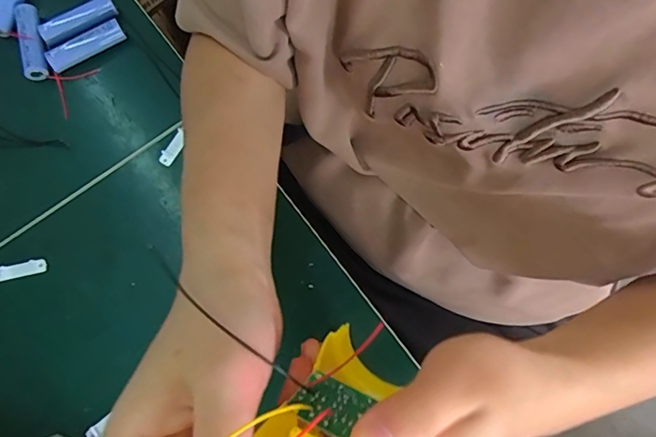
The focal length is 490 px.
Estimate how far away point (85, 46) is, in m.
0.402
